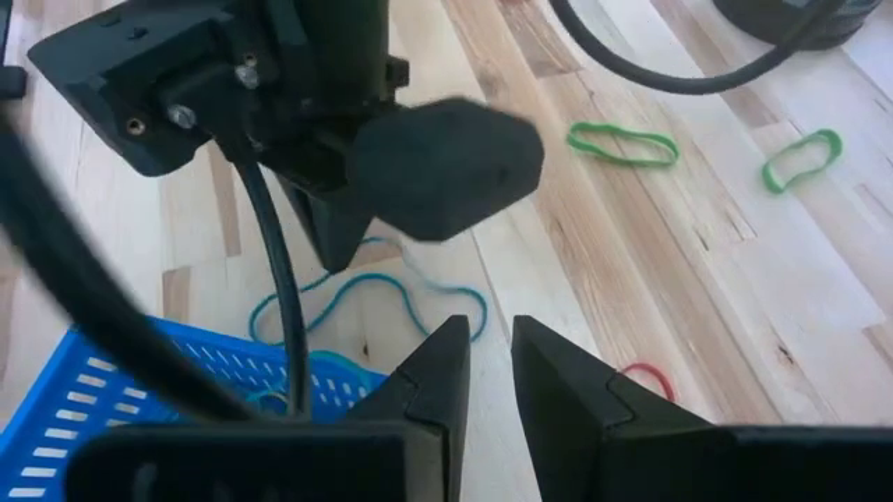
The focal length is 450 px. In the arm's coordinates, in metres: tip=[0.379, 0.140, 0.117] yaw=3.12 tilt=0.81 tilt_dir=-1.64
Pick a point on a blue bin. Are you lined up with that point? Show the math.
Blue bin: at (85, 398)
Going straight down, the gripper lands at: (455, 406)
Offset right in the image ~ -0.157 m
Offset up in the image ~ -0.004 m
Image right, in the arm's axes = (cos(yaw), sin(yaw)) = (cos(3.12), sin(3.12)) = (-1.000, 0.022)
Image up, in the arm's axes = (-sin(yaw), cos(yaw)) = (-0.022, -1.000)
Move = offset right * image right + offset up * image up = -0.157 * (-1.000, 0.022) + (-0.004) * (-0.022, -1.000) = (0.157, 0.001) m
Target = tip + move = (0.379, 0.140) + (0.157, 0.001) = (0.536, 0.141) m
Length of the move = sqrt(0.157**2 + 0.001**2) = 0.157 m
Lined up (within 0.02 m)? 0.157 >= 0.02, so no
